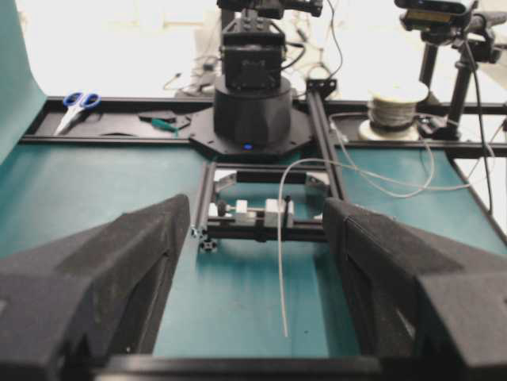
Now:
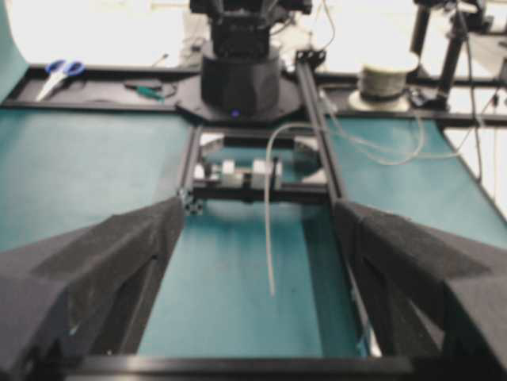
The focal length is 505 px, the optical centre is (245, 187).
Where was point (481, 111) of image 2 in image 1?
[490, 139]
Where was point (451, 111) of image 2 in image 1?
[462, 139]
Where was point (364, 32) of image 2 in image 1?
[374, 48]
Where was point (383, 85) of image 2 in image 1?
[393, 115]
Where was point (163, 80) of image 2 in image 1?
[177, 111]
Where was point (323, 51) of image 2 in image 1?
[333, 80]
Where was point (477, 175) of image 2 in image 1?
[487, 207]
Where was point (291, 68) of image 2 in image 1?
[303, 97]
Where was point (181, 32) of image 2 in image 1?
[192, 50]
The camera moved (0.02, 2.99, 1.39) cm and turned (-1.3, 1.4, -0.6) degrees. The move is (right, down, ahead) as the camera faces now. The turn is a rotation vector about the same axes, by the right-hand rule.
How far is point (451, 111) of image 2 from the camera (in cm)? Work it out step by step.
Same point in image 1: (462, 139)
Lens distortion: small
Without the rotation = (462, 139) rotated by (1.3, -1.4, 0.6) degrees = (449, 130)
Disparity in y = 130 - 111 = 19 px
Pixels from centre = 130 - 187 = -57 px
Depth = (focal length * move down - pixels from centre * move ahead) / disparity = (505 * 2.99 - (-57) * 1.39) / 19 = (1509.95 - (-79.23)) / 19 = 1589.18 / 19 = 83.6 cm
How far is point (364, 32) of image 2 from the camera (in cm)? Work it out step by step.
Same point in image 1: (374, 48)
Lens distortion: small
Without the rotation = (374, 48) rotated by (1.3, -1.4, 0.6) degrees = (363, 38)
Disparity in y = 38 - 32 = 6 px, too small to triangulate
Depth ≈ 330.1 cm
